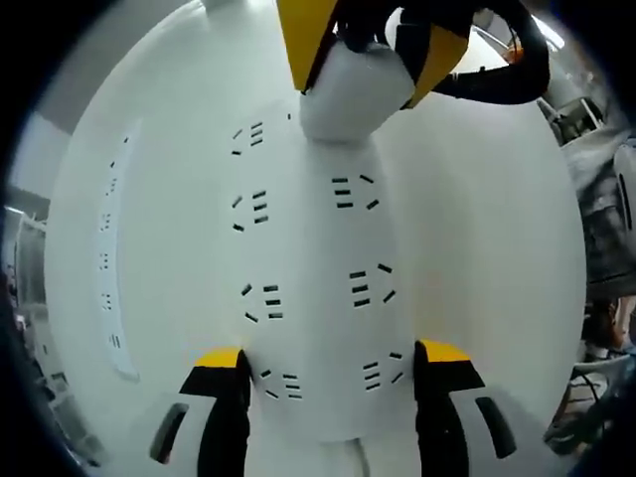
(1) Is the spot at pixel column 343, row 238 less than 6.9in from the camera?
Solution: Yes.
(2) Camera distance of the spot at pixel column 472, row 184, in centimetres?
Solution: 12.9
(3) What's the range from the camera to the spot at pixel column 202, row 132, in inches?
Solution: 5.2
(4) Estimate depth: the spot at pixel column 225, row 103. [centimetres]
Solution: 13.5
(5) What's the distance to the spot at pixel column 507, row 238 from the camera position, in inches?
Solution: 4.9
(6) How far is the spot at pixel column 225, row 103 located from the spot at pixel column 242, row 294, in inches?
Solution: 6.4
